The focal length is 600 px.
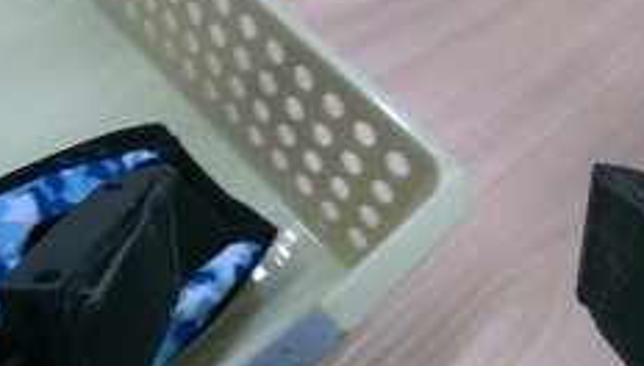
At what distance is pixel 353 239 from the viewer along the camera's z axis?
9.09 inches

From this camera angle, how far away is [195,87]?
0.880 ft

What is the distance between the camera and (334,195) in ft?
0.746

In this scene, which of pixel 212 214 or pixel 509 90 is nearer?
pixel 212 214

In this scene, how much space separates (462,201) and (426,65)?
6.72 inches

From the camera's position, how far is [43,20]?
11.37 inches

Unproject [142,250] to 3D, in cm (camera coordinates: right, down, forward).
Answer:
(-2.3, 0.9, 7.9)

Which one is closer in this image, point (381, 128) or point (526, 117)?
point (381, 128)

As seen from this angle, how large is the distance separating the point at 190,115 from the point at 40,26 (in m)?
0.088

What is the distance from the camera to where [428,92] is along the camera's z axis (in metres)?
0.316

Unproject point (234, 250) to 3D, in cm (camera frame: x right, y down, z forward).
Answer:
(-2.9, 2.3, 20.5)

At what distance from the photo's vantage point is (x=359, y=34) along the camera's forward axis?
12.97 inches

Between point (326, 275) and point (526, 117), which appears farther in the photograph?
point (526, 117)

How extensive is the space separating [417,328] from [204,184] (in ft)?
0.330

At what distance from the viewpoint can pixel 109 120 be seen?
264 millimetres

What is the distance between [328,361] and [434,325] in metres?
0.046

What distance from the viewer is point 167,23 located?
0.259m
